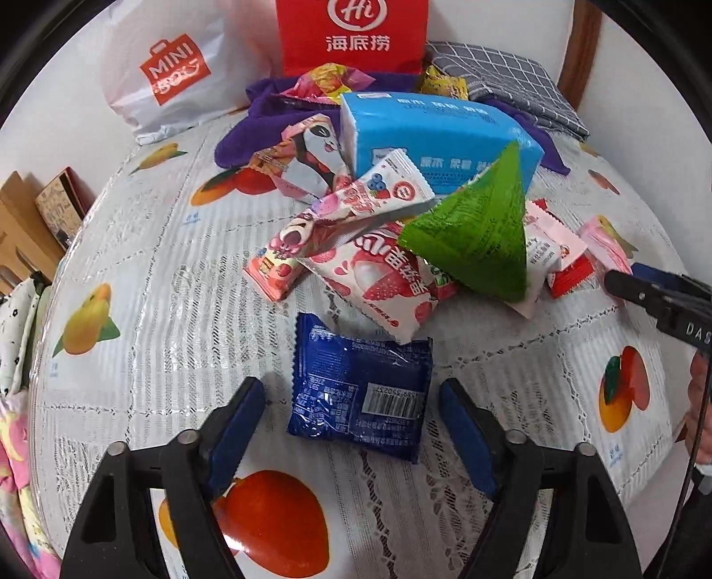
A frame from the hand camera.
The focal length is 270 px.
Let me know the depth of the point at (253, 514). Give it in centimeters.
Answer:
8.6
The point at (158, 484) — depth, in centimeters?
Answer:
5.4
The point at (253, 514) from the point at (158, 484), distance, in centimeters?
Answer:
4.9
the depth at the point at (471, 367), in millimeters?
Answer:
122
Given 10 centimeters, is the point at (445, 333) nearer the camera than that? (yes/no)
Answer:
no
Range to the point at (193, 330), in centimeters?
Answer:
13.2
